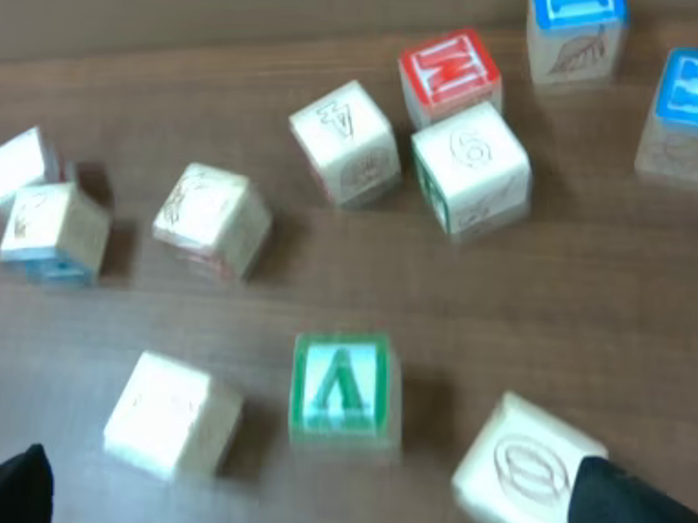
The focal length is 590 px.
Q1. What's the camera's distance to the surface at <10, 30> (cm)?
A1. 32.1 cm.

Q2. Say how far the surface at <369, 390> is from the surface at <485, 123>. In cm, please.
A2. 10.1 cm.

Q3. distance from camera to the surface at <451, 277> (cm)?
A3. 22.2 cm.

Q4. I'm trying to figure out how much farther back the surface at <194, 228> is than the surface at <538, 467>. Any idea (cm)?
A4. 5.7 cm.

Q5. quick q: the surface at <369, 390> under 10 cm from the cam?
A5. No.

